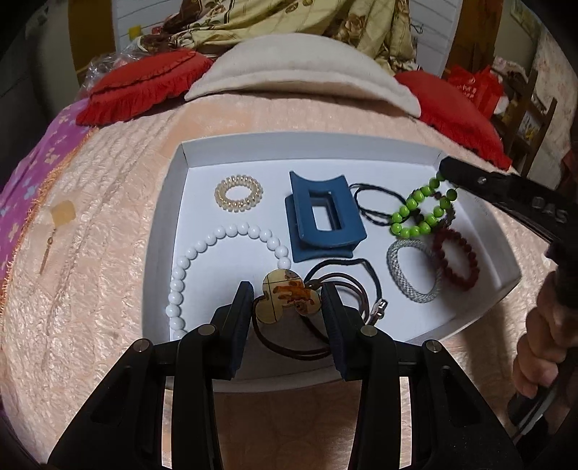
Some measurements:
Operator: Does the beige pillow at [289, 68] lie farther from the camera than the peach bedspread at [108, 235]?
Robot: yes
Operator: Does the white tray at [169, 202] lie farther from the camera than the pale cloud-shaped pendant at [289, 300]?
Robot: yes
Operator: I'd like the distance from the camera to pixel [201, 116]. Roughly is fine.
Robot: Roughly 27 centimeters from the viewpoint.
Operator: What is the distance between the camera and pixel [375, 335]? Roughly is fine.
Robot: It's 8 centimeters away.
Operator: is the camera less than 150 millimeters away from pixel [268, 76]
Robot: no
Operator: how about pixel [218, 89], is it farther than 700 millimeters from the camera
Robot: no
